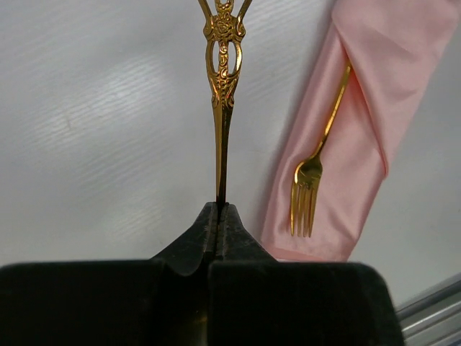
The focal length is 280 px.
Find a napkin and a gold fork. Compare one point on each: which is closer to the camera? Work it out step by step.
Napkin: at (392, 40), depth ≈ 19.4 cm
Gold fork: at (307, 173), depth ≈ 22.1 cm
Compare the depths: 19.4 < 22.1
Closer to the camera: napkin
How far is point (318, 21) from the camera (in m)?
0.194
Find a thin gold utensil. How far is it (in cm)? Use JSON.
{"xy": [225, 29], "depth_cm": 11.3}
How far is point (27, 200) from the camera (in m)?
0.204
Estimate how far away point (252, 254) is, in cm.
8.0
